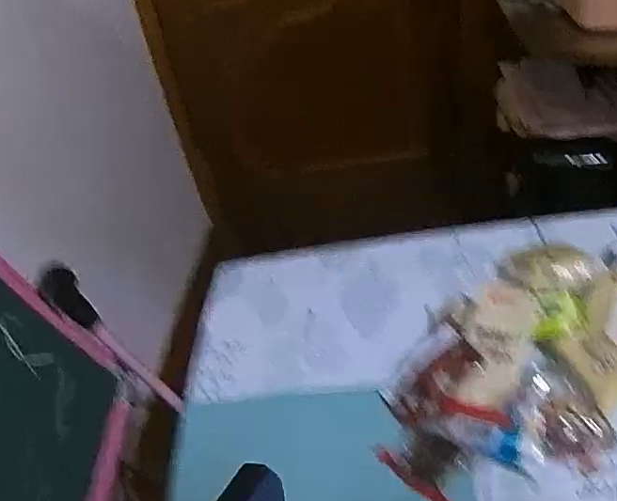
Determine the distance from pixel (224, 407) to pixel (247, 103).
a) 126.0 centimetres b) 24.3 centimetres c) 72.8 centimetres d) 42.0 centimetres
a
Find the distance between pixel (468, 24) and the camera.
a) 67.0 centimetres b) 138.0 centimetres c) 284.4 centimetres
b
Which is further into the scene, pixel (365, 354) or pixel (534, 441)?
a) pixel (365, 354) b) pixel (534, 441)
a
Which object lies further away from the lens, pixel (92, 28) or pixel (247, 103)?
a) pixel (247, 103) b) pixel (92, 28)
a
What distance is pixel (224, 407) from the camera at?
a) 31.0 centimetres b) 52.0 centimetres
b
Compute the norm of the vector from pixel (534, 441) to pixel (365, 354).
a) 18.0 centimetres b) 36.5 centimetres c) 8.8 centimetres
a
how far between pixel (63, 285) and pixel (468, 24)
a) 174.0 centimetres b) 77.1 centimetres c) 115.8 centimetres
c
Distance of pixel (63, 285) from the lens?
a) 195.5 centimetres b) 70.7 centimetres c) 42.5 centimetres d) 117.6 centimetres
b
